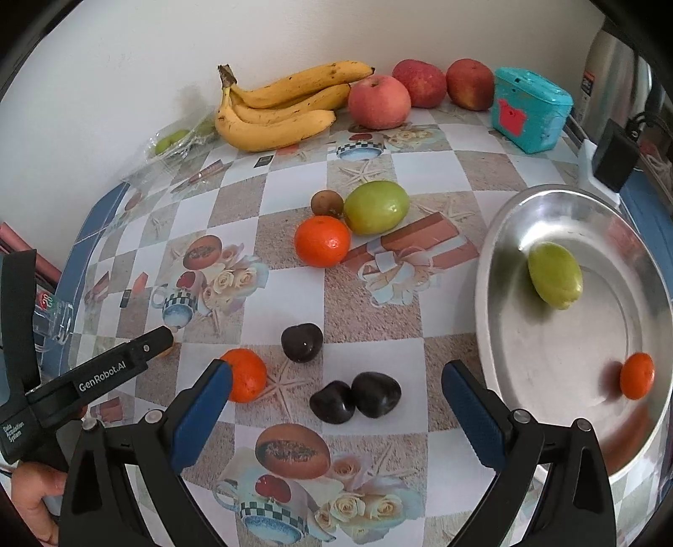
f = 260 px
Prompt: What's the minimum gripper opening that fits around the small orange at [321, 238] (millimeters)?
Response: approx. 38 millimeters

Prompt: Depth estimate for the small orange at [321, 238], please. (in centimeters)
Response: approx. 17 centimeters

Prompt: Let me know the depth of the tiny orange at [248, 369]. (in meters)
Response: approx. 0.15 meters

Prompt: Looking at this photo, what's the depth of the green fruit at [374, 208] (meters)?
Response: approx. 0.17 meters

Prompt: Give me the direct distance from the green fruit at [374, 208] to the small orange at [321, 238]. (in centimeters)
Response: approx. 4 centimeters

